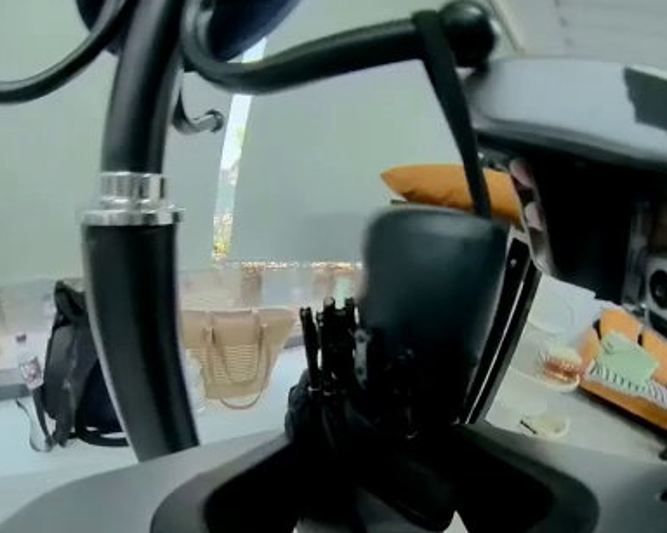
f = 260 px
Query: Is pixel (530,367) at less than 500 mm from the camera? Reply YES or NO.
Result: NO
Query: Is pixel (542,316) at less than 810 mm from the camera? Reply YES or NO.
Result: NO
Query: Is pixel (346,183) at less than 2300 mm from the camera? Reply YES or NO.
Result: YES
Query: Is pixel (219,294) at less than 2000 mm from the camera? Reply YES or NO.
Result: YES
